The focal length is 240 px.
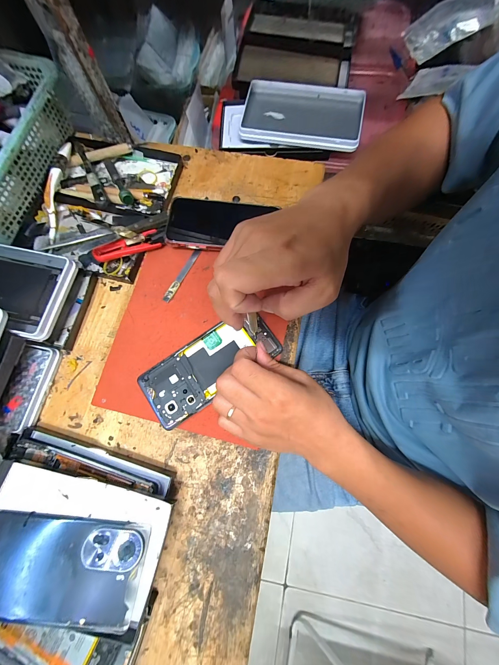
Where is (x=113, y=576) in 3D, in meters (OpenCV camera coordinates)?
(-0.119, 0.214, 0.193)

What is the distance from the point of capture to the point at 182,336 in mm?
294

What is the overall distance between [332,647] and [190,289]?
45.06 inches

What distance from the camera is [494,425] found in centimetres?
19.3

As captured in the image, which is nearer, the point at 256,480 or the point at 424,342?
the point at 256,480

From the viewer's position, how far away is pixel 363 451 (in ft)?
0.734

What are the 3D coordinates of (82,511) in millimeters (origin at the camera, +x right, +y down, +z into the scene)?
(-164, 177, 221)

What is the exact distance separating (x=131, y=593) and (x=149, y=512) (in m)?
0.058

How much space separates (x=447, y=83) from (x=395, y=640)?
138.8cm

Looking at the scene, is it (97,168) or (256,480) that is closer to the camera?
(256,480)

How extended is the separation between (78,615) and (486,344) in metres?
0.417

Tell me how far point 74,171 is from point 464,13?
0.648 m

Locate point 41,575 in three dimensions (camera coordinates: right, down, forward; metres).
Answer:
(-0.180, 0.212, 0.191)

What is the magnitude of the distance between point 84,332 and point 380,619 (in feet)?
3.875

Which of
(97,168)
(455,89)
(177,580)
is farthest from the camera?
(97,168)

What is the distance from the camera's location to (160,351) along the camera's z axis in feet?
0.946

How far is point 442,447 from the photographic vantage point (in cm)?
25.9

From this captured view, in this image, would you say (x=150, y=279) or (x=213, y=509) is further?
(x=150, y=279)

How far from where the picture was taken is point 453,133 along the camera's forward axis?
270 millimetres

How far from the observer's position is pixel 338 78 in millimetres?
444

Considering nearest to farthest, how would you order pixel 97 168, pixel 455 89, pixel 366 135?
pixel 455 89, pixel 97 168, pixel 366 135

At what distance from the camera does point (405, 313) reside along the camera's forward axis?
288 millimetres

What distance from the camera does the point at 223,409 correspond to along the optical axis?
23.0cm
